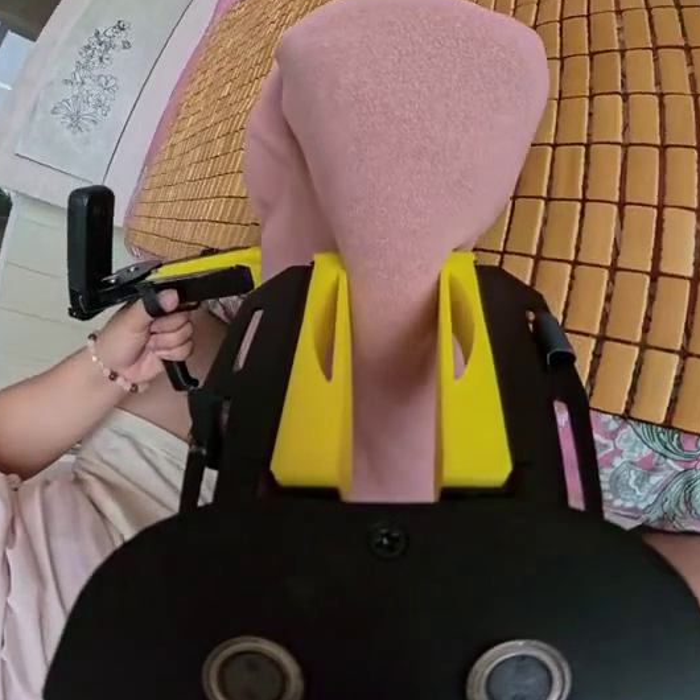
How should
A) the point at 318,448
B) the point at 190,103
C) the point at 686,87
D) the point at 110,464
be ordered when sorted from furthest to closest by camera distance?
the point at 190,103 > the point at 110,464 > the point at 686,87 > the point at 318,448

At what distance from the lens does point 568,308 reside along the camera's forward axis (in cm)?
19.2

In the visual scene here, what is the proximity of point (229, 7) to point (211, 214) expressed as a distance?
0.919 metres

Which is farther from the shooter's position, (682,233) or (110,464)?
(110,464)

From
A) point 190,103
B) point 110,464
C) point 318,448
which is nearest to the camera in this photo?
point 318,448

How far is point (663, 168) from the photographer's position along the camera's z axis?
5.76 inches

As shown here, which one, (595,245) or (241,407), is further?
(595,245)

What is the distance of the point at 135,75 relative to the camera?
2.912ft

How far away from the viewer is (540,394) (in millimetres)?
73

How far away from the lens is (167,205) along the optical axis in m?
0.721

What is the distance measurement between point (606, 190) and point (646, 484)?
0.581 feet

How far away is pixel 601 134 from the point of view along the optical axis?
17.0 centimetres

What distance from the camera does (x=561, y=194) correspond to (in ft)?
0.631

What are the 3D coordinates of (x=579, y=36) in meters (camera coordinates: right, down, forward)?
(0.169, -0.221, 0.169)

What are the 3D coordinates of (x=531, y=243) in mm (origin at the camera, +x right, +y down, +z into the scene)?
(114, -63, 207)

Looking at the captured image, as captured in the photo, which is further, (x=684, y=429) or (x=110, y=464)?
(x=110, y=464)

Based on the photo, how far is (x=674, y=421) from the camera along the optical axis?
0.497 ft

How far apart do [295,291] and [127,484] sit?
39.4cm

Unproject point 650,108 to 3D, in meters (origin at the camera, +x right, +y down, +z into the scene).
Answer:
(0.188, -0.138, 0.145)

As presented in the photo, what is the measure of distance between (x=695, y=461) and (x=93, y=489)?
19.95 inches

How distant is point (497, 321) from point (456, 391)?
0.024 metres

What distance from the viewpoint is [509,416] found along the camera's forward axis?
0.071m

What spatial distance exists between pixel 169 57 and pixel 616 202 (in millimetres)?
1400
